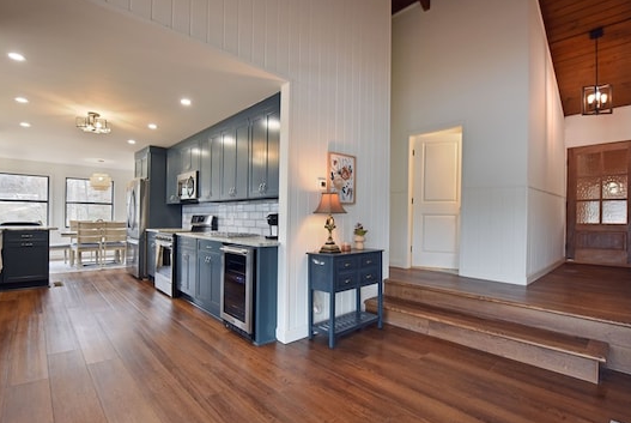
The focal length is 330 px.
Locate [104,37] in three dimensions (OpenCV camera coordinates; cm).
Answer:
(-159, -130, 243)

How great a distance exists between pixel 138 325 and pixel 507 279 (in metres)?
4.33

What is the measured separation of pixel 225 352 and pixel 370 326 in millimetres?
1610

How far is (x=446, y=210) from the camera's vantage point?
519 cm

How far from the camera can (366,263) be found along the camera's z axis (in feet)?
11.2

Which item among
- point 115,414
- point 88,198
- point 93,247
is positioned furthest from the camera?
point 88,198

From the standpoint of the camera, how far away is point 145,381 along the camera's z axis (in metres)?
2.21

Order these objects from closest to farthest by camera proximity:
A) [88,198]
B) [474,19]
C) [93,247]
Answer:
[474,19]
[93,247]
[88,198]

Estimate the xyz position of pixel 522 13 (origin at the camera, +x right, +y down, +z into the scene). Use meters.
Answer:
(2.52, -2.41, 4.30)

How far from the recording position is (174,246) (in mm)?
4494

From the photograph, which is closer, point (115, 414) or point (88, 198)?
point (115, 414)

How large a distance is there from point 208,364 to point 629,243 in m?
7.23

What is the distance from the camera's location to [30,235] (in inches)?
188

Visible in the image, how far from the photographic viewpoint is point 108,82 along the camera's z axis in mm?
3238

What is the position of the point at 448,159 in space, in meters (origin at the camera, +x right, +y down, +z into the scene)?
(2.01, -0.78, 5.22)

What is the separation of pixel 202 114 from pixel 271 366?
3.19m

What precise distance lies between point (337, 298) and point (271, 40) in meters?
2.64

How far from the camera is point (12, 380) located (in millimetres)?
2138

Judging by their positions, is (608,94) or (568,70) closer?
(608,94)

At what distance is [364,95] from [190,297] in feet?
11.0

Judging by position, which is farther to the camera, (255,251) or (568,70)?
(568,70)

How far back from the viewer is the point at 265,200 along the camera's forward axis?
424 centimetres

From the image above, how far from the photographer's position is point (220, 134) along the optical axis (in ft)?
14.9
